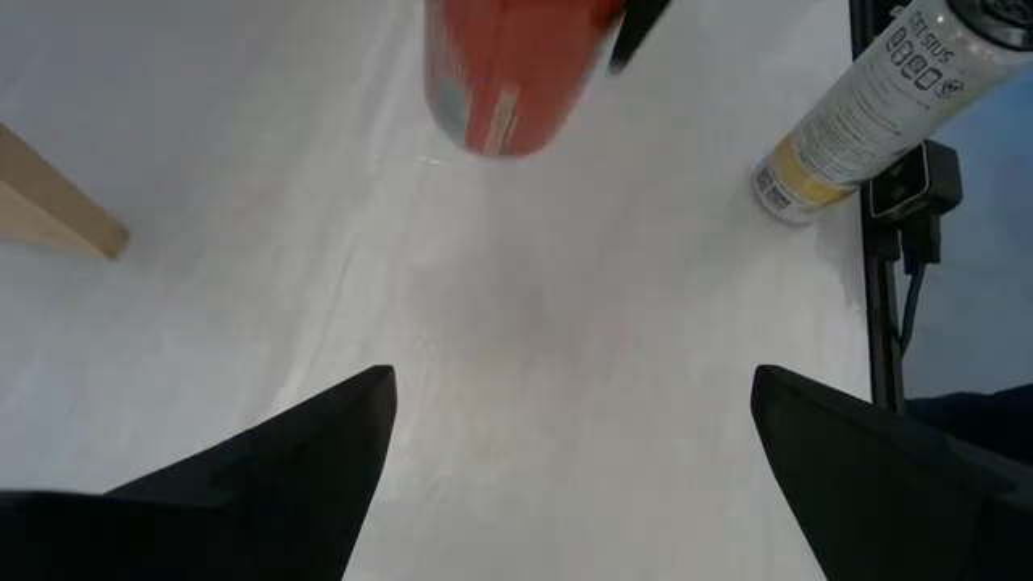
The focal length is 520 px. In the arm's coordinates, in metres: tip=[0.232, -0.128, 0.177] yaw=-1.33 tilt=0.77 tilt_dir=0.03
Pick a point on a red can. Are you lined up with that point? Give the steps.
Red can: pixel (510, 47)
Going straight down, the gripper lands at: (474, 466)
Error right in the image ≈ -0.012 m (measured parallel to the ground, though from here the point appears right of the landing spot)
Error up in the image ≈ 0.101 m
Image right, in the arm's axes = (cos(yaw), sin(yaw)) = (cos(-1.33), sin(-1.33)) = (0.238, -0.971)
Image up, in the arm's axes = (-sin(yaw), cos(yaw)) = (0.971, 0.238)
Move = error right × image right + error up × image up = -0.012 × (0.238, -0.971) + 0.101 × (0.971, 0.238) = (0.095, 0.036) m
Goal = tip + move = (0.232, -0.128) + (0.095, 0.036) = (0.327, -0.092) m
Distance to move = √(0.095² + 0.036²) = 0.102 m
Lined up (within 0.02 m)? 0.102 ≥ 0.02, so no
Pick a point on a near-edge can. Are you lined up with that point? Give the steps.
Near-edge can: pixel (953, 47)
Going straight down, the gripper lands at: (474, 466)
Error right in the image ≈ 0.191 m
Error up in the image ≈ 0.165 m
Image right, in the arm's axes = (cos(yaw), sin(yaw)) = (cos(-1.33), sin(-1.33)) = (0.238, -0.971)
Image up, in the arm's axes = (-sin(yaw), cos(yaw)) = (0.971, 0.238)
Move = error right × image right + error up × image up = 0.191 × (0.238, -0.971) + 0.165 × (0.971, 0.238) = (0.206, -0.146) m
Goal = tip + move = (0.232, -0.128) + (0.206, -0.146) = (0.438, -0.274) m
Distance to move = √(0.206² + (-0.146)²) = 0.252 m
Lined up (within 0.02 m)? 0.252 ≥ 0.02, so no
